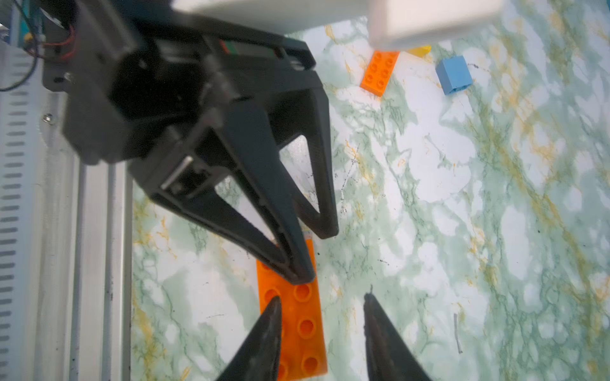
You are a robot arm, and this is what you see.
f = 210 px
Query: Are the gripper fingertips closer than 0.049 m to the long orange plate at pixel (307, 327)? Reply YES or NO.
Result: YES
